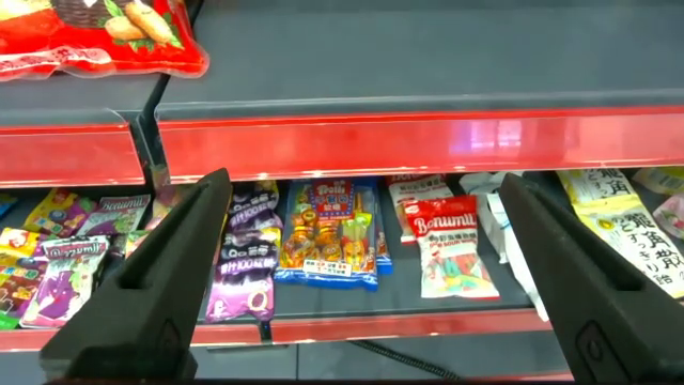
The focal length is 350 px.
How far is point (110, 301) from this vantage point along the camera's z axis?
0.074 meters

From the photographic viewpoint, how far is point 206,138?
207 millimetres

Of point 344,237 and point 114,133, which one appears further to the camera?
point 344,237

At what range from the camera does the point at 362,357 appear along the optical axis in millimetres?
826

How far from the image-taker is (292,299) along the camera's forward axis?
52.0 cm

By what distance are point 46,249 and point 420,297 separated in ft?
1.936

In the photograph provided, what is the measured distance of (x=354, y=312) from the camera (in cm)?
51.1

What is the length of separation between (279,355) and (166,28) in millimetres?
778

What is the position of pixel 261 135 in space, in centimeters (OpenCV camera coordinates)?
(-4.6, -3.7, 20.6)

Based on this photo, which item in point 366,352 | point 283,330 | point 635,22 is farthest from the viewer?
point 366,352

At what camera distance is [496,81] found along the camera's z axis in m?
0.215

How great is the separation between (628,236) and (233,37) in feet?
2.125

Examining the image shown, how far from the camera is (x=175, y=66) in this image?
225mm

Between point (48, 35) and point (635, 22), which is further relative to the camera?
point (635, 22)

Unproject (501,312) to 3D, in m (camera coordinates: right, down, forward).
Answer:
(0.235, 0.165, 0.515)

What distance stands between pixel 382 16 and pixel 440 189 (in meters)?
0.387

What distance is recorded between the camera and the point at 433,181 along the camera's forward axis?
2.046 feet

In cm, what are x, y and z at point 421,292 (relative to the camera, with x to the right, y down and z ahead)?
(12.0, 13.9, 52.6)

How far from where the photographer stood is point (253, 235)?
0.581 metres

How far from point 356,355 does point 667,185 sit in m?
0.697

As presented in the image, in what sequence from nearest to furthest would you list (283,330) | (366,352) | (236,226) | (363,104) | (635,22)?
(363,104)
(635,22)
(283,330)
(236,226)
(366,352)

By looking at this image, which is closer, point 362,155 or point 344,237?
point 362,155

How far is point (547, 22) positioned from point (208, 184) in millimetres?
279
